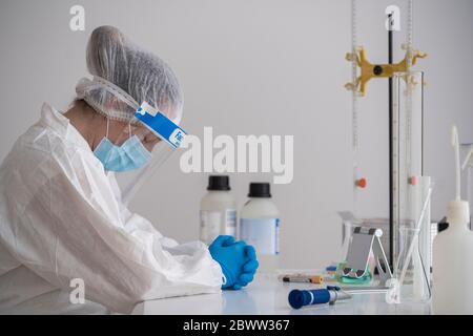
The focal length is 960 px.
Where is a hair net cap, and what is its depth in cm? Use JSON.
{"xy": [127, 78], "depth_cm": 208.0}
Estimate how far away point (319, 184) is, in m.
2.812
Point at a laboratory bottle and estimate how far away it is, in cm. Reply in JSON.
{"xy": [261, 226], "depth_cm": 221.9}
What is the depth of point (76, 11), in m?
2.689
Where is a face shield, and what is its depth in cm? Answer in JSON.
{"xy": [130, 134], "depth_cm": 208.6}
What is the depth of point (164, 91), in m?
2.093
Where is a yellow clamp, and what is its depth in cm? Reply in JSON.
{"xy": [376, 68], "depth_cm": 223.0}
